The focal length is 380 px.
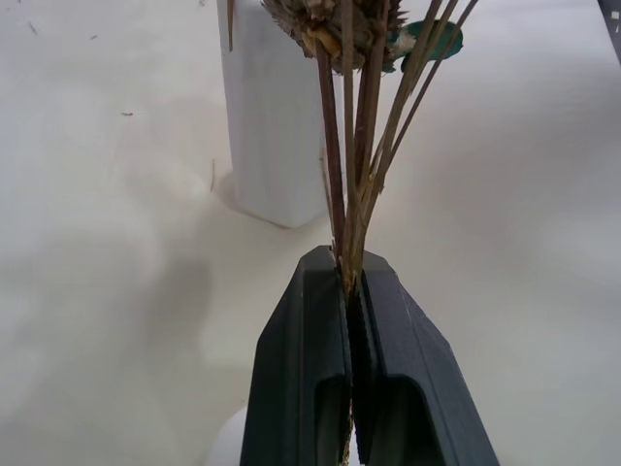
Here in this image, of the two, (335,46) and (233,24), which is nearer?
(335,46)

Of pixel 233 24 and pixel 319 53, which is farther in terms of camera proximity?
pixel 233 24

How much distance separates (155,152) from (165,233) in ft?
0.221

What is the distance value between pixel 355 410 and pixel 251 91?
0.439 feet

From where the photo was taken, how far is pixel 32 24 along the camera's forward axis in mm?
342

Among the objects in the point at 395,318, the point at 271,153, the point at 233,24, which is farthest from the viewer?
the point at 271,153

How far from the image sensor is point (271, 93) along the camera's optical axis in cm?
15.8

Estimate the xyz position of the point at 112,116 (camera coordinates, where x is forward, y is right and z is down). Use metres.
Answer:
(0.295, -0.155, -0.093)

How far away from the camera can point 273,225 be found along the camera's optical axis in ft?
0.823

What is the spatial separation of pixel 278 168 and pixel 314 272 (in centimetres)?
12.7

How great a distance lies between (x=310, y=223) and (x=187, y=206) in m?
0.085

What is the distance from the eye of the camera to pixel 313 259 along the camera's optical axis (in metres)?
0.080

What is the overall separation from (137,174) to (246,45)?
0.165m

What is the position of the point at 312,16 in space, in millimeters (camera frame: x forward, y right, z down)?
(81, 0, -47)

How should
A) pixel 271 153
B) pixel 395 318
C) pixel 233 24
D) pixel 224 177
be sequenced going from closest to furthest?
pixel 395 318, pixel 233 24, pixel 271 153, pixel 224 177

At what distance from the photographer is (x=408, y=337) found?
6.6cm

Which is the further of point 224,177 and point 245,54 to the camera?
point 224,177

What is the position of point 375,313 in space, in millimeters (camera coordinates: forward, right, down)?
(68, 12, 14)

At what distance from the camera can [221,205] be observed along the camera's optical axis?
25.9cm

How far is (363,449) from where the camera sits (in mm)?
69

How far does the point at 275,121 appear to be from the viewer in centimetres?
17.0

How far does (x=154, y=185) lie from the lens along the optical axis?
267mm

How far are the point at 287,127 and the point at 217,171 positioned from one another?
0.111 m
